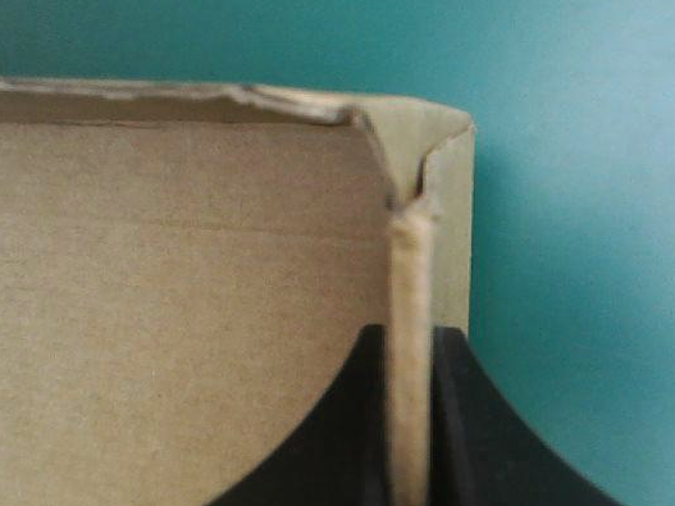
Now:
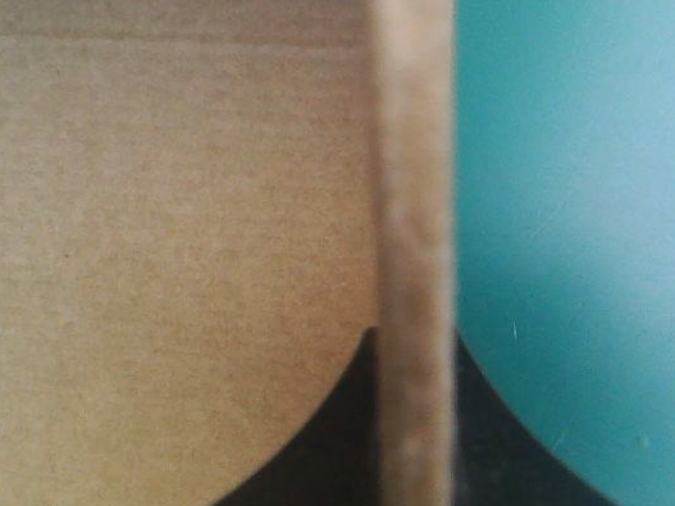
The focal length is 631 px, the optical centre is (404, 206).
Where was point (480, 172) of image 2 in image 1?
[508, 199]
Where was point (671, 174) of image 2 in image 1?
out of view
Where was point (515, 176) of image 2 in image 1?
[573, 217]
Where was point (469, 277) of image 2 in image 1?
hidden
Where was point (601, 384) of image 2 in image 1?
out of view
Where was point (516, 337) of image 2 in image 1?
out of view
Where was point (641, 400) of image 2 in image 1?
out of view
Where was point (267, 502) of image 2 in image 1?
on the gripper
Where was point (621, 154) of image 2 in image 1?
out of view
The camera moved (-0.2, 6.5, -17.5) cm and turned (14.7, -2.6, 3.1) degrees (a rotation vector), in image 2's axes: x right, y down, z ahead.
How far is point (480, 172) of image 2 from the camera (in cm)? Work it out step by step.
Match in image 1: (508, 199)
Lens distortion: small
Corrected for the turn = (508, 199) rotated by (-14.7, 2.6, -3.1) degrees = (545, 358)
Disparity in y = 358 - 172 = 186 px
Pixels from centre = 358 - 206 = 152 px
Depth = (focal length · move down - pixels from centre · move ahead) / disparity = (631 · 6.5 - 152 · (-17.5)) / 186 = (4101.5 - (-2660)) / 186 = 6761.5 / 186 = 36.4 cm
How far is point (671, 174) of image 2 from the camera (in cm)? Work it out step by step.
Match in image 1: out of view, so can't triangulate
Estimated depth ≈ 32.8 cm
